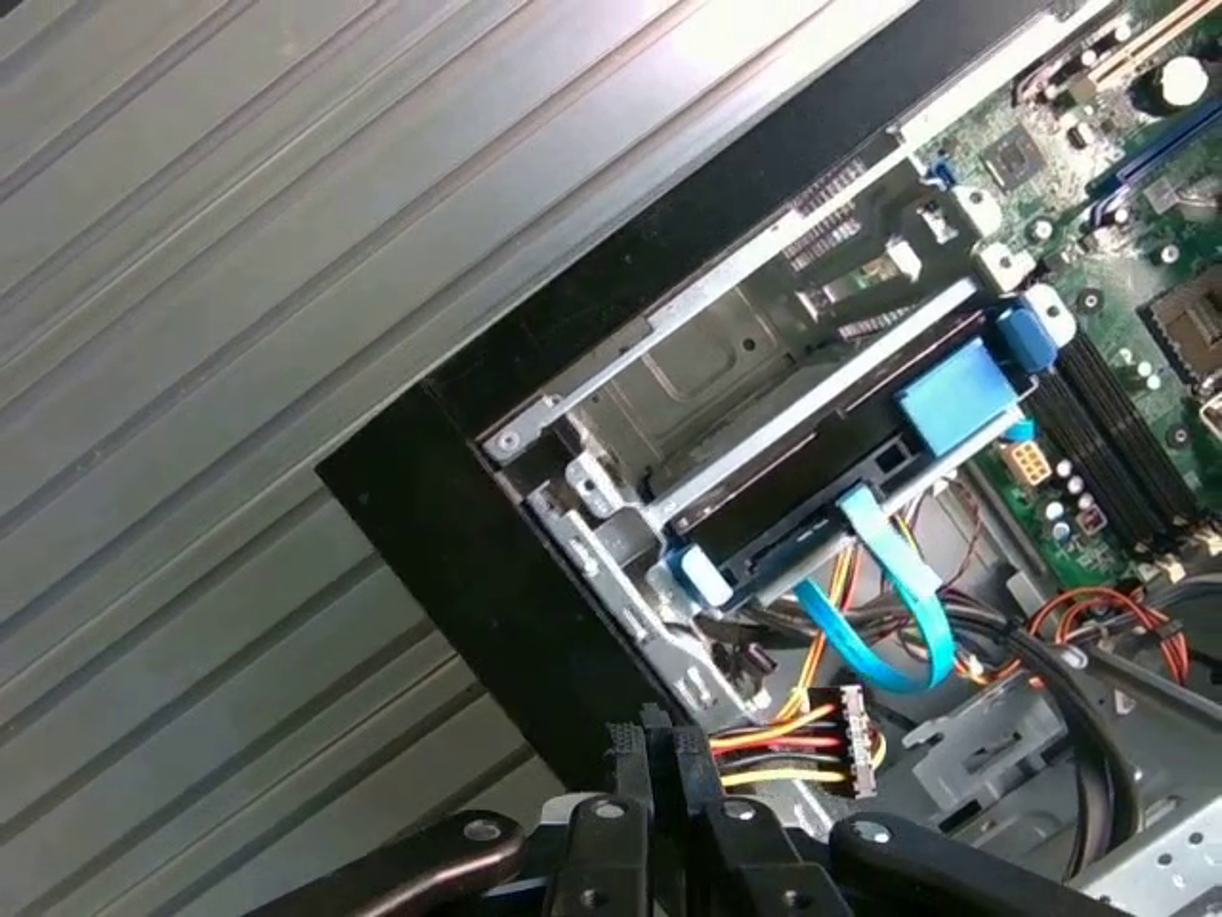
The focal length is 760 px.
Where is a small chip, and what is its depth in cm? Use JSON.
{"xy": [1012, 161], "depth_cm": 32.7}
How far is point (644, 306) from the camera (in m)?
0.180
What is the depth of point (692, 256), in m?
0.178
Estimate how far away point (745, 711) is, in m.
0.194
